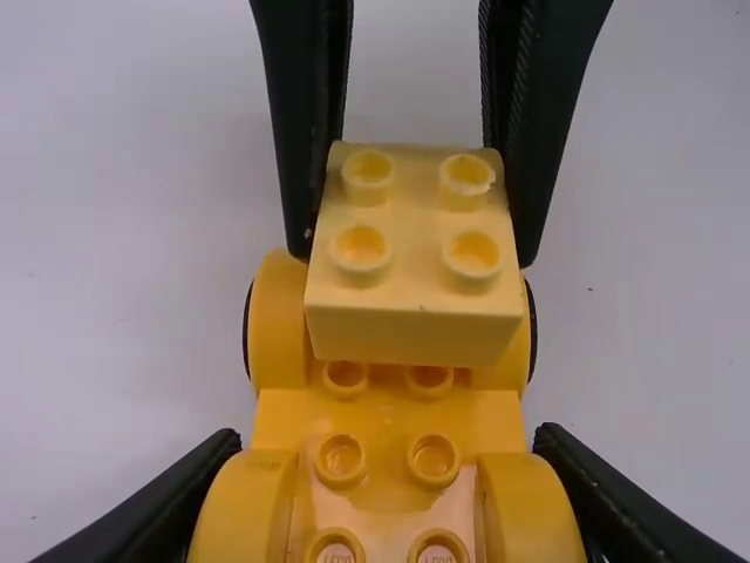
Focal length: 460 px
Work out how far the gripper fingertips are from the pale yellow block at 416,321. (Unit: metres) ~0.039 metres
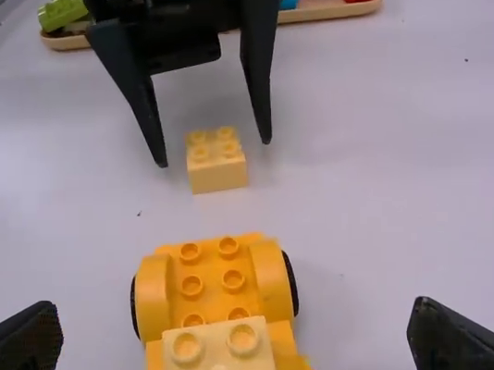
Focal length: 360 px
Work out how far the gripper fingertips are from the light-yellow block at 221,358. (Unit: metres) ~0.016 metres
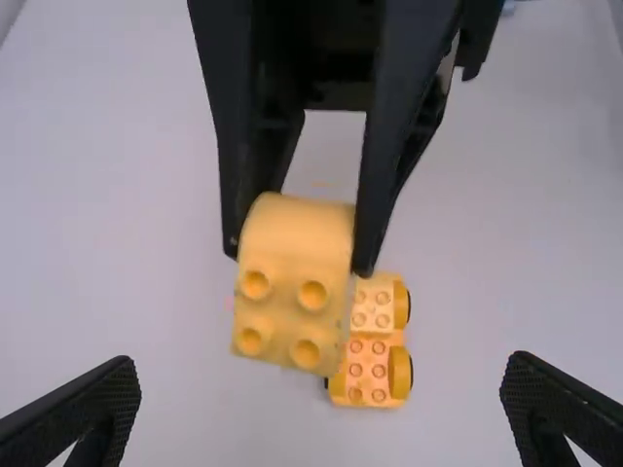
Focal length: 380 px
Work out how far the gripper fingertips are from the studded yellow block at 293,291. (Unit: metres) ~0.023 metres
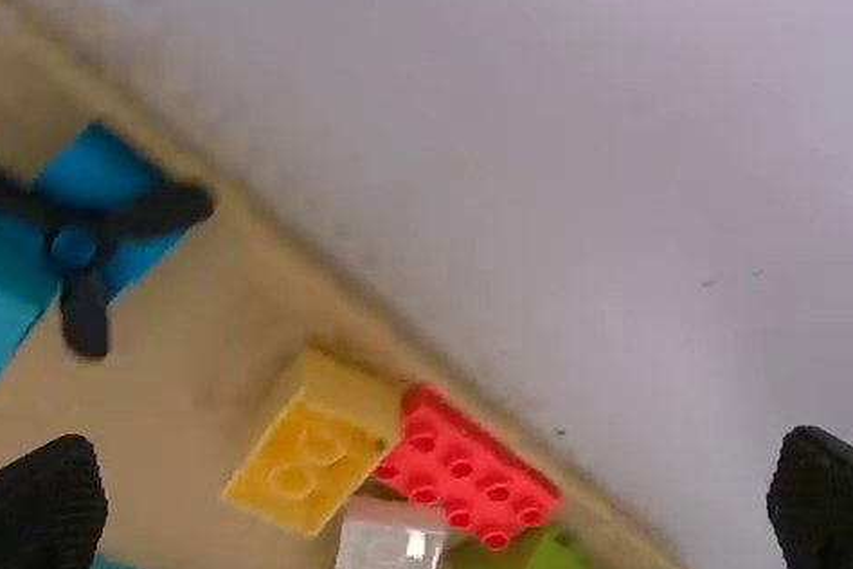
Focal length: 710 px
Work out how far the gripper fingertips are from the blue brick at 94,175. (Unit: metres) ~0.108 metres
